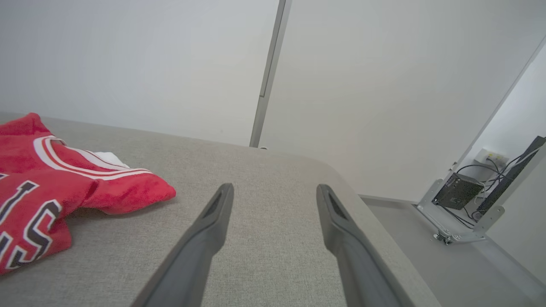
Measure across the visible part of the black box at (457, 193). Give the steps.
Physical span ~ 20.3 cm
Edges: (447, 207), (470, 177)
Apparent span = sqrt((470 - 447)**2 + (207 - 177)**2) = 38 px
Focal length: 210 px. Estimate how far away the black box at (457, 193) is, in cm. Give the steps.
Depth = focal length * physical span / apparent span = 210 * 20.3 / 38 = 112.2 cm
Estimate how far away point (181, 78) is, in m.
0.596
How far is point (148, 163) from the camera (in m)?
0.334
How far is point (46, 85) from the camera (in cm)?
54.7
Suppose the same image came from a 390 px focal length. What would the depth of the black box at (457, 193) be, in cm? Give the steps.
Depth = focal length * physical span / apparent span = 390 * 20.3 / 38 = 208.3 cm
